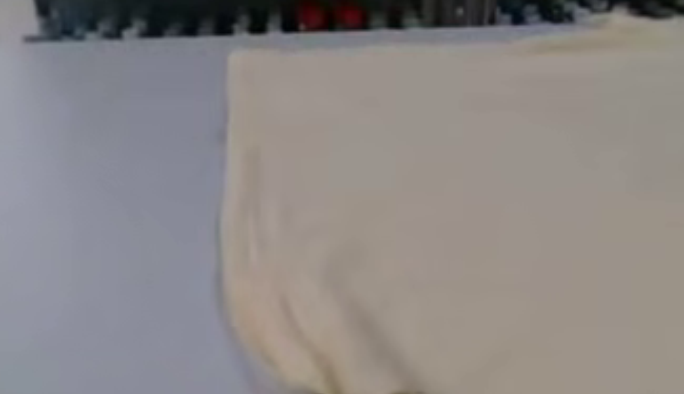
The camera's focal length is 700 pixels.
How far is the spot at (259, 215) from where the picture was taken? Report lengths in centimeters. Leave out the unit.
35.7
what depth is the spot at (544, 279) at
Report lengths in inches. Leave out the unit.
12.2
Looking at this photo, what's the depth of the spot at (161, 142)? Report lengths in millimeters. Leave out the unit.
443
